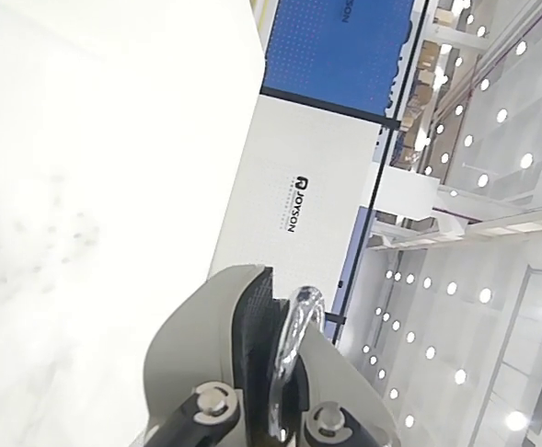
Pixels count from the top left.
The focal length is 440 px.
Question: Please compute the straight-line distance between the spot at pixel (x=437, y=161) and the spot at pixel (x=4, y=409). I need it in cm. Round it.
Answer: 711 centimetres

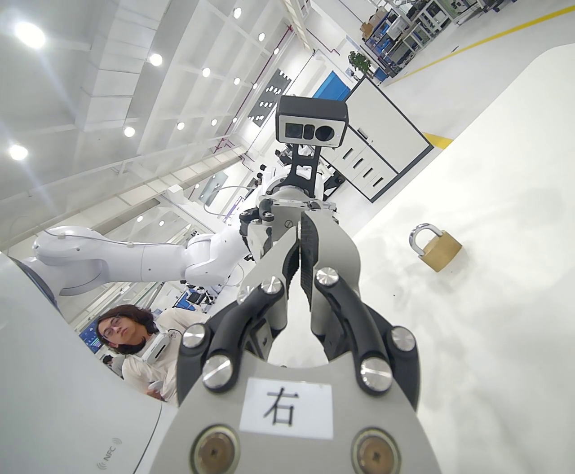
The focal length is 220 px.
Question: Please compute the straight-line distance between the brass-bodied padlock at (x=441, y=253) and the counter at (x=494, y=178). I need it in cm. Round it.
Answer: 13 centimetres

